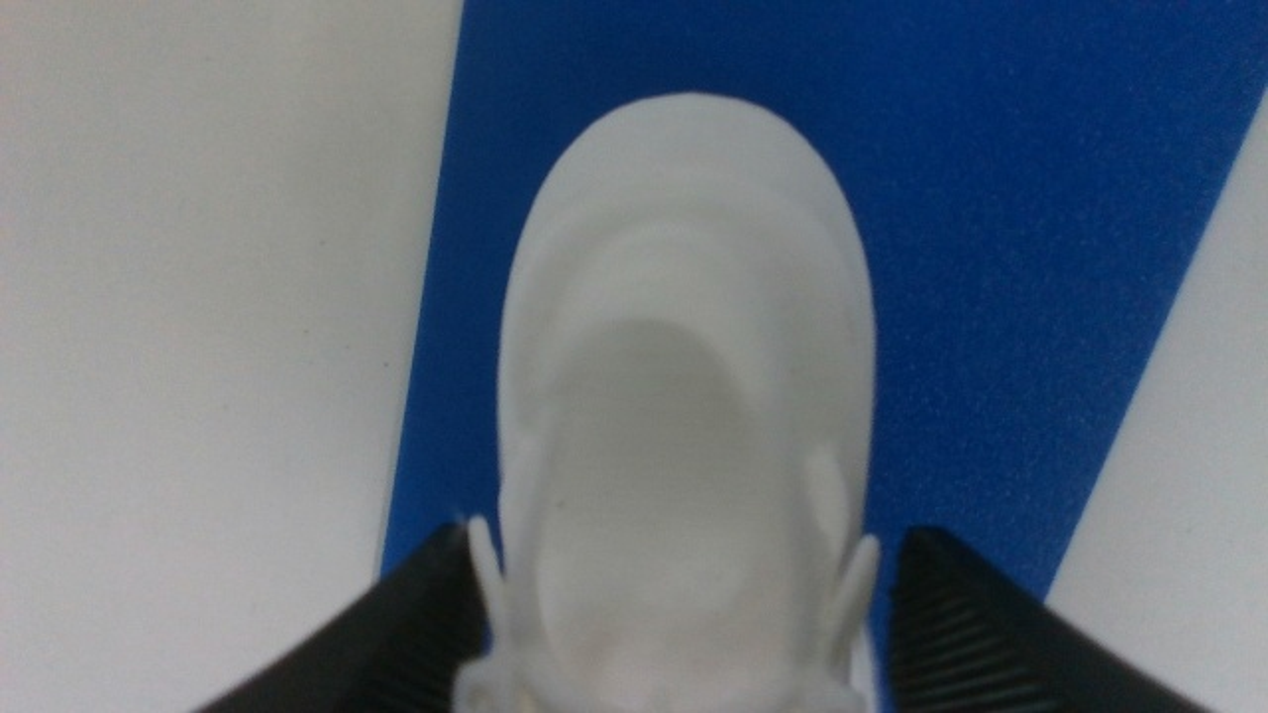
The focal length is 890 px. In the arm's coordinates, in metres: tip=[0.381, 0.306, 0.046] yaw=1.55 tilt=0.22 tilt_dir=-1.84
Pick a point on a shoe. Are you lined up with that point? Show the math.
Shoe: pixel (682, 397)
Going straight down, the gripper lands at: (705, 523)
Gap right in the picture ≈ -0.005 m
Gap up in the picture ≈ 0.018 m
Picture right, in the arm's axes = (cos(yaw), sin(yaw)) = (cos(1.55), sin(1.55)) = (0.021, 1.000)
Picture up, in the arm's axes = (-sin(yaw), cos(yaw)) = (-1.000, 0.021)
Move = gap right × picture right + gap up × picture up = -0.005 × (0.021, 1.000) + 0.018 × (-1.000, 0.021) = (-0.018, -0.005) m
Target = tip + move = (0.381, 0.306) + (-0.018, -0.005) = (0.363, 0.301) m
Length of the move = √((-0.018)² + (-0.005)²) = 0.019 m
Lined up (within 0.02 m)? 0.019 < 0.02, so yes
